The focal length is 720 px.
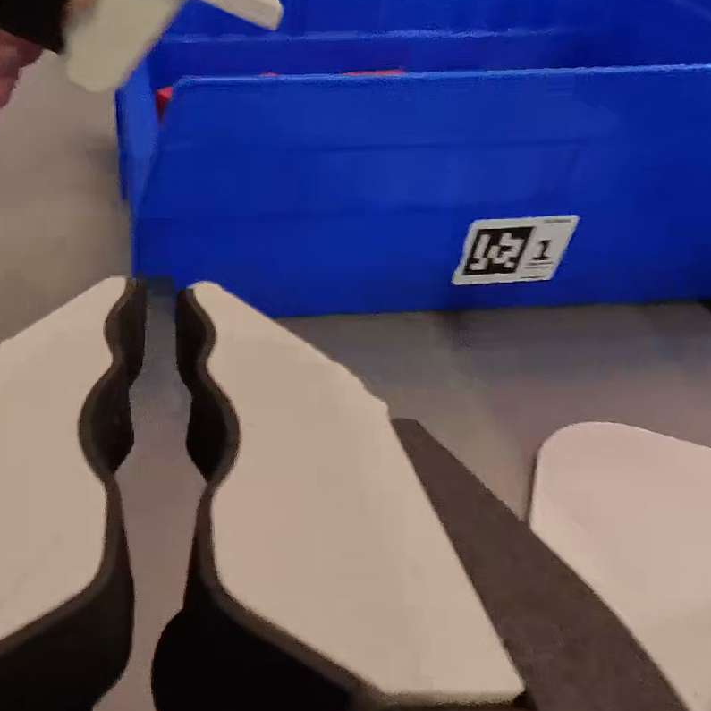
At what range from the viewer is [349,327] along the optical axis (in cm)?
30.2

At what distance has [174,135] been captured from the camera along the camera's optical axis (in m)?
0.221

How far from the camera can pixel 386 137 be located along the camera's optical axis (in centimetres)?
24.6

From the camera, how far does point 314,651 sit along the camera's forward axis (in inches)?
2.66

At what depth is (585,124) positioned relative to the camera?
0.266 meters

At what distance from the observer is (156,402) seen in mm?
250

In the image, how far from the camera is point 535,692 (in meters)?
0.070

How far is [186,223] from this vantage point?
248mm

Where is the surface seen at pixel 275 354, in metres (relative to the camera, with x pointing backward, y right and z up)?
(-0.106, -0.013, 0.000)

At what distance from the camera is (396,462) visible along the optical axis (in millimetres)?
92
